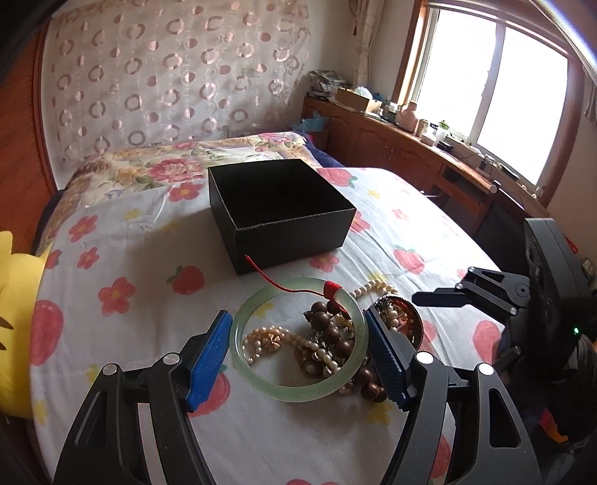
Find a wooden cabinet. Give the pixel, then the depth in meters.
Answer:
[388,147], 1.381 meters

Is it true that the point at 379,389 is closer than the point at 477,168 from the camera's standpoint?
Yes

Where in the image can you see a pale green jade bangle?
(261, 381)

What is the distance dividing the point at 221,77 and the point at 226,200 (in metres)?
1.876

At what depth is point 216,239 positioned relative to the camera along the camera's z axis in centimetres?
24.4

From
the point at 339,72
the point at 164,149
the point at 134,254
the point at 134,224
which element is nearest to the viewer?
the point at 134,254

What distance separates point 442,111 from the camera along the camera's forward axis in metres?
1.347

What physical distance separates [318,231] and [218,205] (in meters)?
0.102

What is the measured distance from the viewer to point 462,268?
0.289 meters

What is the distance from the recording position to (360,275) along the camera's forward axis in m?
0.244

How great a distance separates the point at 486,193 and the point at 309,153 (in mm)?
1015

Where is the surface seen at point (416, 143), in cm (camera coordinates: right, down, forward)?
(74.8, -69.8, 119.6)

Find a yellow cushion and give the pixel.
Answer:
(14, 299)

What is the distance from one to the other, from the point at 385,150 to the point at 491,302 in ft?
5.072

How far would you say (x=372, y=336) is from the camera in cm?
9.9

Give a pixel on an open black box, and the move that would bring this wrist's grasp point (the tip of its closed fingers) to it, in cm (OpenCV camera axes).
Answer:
(283,209), offset (-2.0, -9.5, 17.5)

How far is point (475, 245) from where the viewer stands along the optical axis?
1.150 ft

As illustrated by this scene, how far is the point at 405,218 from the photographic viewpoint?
354 mm

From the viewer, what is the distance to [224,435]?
11.5 cm

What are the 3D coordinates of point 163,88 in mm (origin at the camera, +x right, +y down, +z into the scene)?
(-1056, -1298, 1216)

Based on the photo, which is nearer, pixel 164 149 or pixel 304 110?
pixel 164 149
